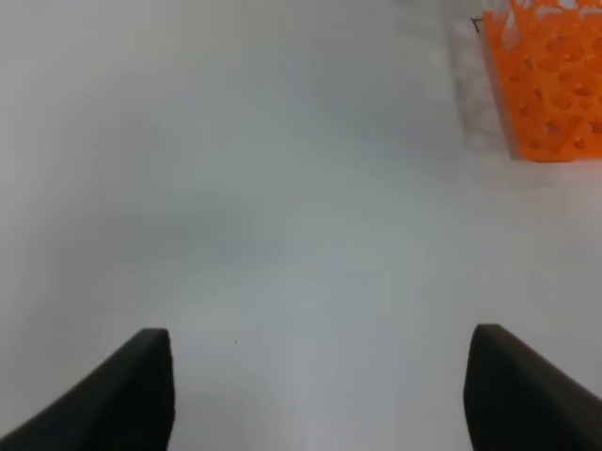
I need to know: is the spot at (477,153) nearer the camera than the spot at (154,337) is? Write 1 for yes and 0 for no. 0
Tell me the distance from the viewpoint to the spot at (266,195). Measure in millimeters. 421 mm.
Farther one, the spot at (34,382) or the spot at (193,139)? The spot at (193,139).
